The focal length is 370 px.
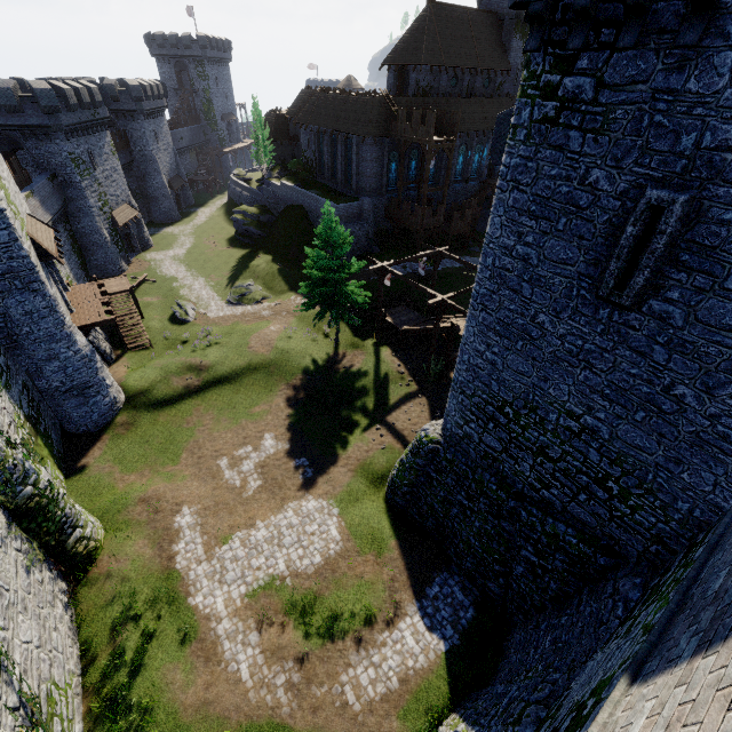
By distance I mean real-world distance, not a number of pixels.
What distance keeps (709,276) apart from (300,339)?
27.1 metres

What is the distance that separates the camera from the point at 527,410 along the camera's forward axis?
38.5ft

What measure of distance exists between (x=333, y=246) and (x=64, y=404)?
19190 mm

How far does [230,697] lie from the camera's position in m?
12.8

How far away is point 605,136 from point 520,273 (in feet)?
11.5

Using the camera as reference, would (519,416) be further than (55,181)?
No

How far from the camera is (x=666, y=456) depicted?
8.83 m

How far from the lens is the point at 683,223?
23.1 feet

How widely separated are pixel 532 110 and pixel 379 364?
2060 cm

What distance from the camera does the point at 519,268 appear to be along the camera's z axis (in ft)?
33.7

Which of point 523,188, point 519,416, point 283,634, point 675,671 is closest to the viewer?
point 675,671

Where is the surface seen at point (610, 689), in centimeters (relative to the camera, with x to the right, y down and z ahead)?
(390, 516, 584)

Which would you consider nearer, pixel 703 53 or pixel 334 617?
pixel 703 53

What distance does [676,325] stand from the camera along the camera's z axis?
7758mm

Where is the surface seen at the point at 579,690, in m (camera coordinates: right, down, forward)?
(4.37, 6.64, 7.50)

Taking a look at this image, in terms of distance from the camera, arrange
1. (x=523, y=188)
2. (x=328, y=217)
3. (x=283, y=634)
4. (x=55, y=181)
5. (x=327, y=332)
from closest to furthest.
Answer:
(x=523, y=188) → (x=283, y=634) → (x=328, y=217) → (x=327, y=332) → (x=55, y=181)

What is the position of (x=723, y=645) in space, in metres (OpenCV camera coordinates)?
(2.22, 1.73, 2.27)

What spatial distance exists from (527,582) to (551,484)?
163 inches

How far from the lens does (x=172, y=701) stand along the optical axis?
12656 mm

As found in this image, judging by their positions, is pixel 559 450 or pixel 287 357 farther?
pixel 287 357

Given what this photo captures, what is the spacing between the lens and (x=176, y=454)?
22.2 m

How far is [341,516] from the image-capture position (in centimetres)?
1862

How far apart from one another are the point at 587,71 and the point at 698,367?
655cm
